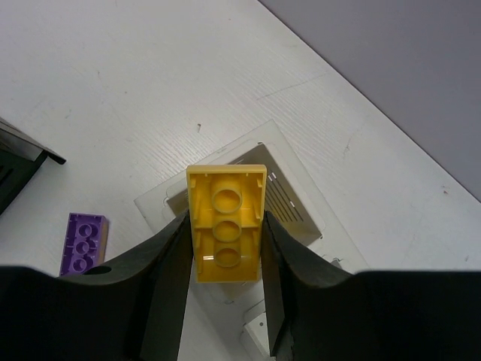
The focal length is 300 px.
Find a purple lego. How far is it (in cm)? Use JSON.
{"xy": [87, 229], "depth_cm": 28.2}
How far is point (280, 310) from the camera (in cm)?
9.3
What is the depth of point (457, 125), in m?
0.30
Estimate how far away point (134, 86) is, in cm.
32.7
